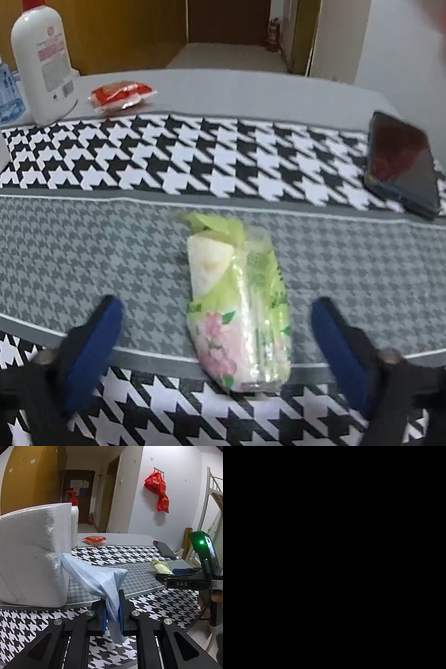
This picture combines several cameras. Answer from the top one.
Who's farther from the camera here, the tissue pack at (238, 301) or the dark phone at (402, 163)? The dark phone.
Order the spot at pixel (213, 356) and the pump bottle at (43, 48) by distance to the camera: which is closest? The spot at pixel (213, 356).
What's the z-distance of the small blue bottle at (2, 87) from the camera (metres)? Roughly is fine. 0.26 metres.
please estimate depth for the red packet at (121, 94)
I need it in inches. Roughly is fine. 11 inches.
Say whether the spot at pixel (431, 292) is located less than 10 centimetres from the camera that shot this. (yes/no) No.
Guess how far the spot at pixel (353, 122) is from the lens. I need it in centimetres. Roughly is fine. 29 centimetres.
